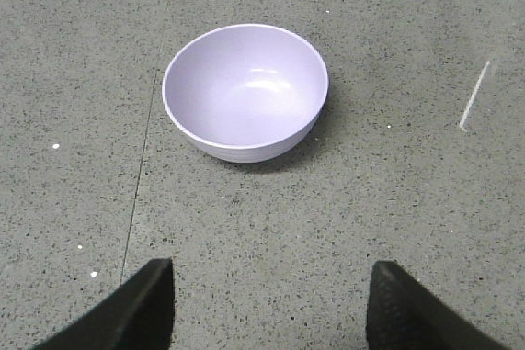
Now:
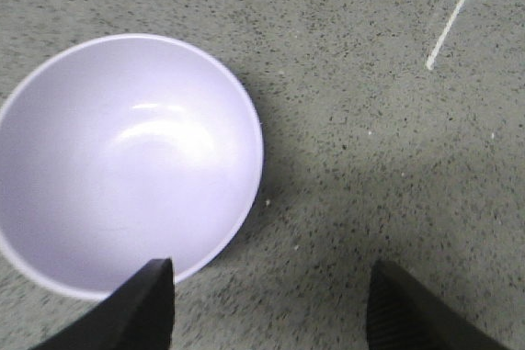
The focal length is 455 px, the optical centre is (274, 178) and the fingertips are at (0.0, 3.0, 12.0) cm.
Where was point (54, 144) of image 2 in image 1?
[202, 82]
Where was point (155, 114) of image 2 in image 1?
[264, 76]
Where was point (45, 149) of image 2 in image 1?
[196, 83]
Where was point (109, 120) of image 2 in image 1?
[236, 75]
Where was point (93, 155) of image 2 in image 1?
[221, 94]
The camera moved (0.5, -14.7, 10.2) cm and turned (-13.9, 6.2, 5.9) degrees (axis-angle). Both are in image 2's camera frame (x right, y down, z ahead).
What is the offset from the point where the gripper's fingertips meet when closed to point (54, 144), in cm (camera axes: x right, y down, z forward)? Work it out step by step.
Same point in image 1: (202, 82)
Lens distortion: small
With the camera's turn undone = (202, 82) rotated by (13.9, -6.2, -5.9) degrees = (125, -34)
Shift in y = -34 - 144 = -178 px
Pixels from centre = -34 - 178 = -212 px
Depth = (focal length * move down - pixels from centre * move ahead) / shift = (455 * (-14.7) - (-212) * 10.2) / (-178) = (-6688.5 - (-2162.4)) / (-178) = -4526.1 / (-178) = 25.4 cm
Right of the camera = (x - centre x) * depth / focal length = (54 - 274) * 25.4 / 455 = -12.3 cm
Down from the camera = (y - centre y) * depth / focal length = (144 - 178) * 25.4 / 455 = -1.9 cm
From the fingertips = (right, down, depth) - fingertips = (-12.3, -1.9, 25.4) - (0.0, 3.0, 12.0) = (-12.3, -4.9, 13.4) cm
Is that point where the fingertips would close? no
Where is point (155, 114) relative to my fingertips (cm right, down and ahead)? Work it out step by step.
Same point in image 1: (264, 76)
Lens distortion: small
With the camera's turn undone = (264, 76) rotated by (13.9, -6.2, -5.9) degrees = (193, -46)
Shift in y = -46 - 114 = -160 px
Pixels from centre = -46 - 178 = -224 px
Depth = (focal length * move down - pixels from centre * move ahead) / shift = (455 * (-14.7) - (-224) * 10.2) / (-160) = (-6688.5 - (-2284.8)) / (-160) = -4403.7 / (-160) = 27.5 cm
Right of the camera = (x - centre x) * depth / focal length = (155 - 274) * 27.5 / 455 = -7.2 cm
Down from the camera = (y - centre y) * depth / focal length = (114 - 178) * 27.5 / 455 = -3.9 cm
From the fingertips = (right, down, depth) - fingertips = (-7.2, -3.9, 27.5) - (0.0, 3.0, 12.0) = (-7.2, -6.9, 15.5) cm
Is that point where the fingertips would close? no
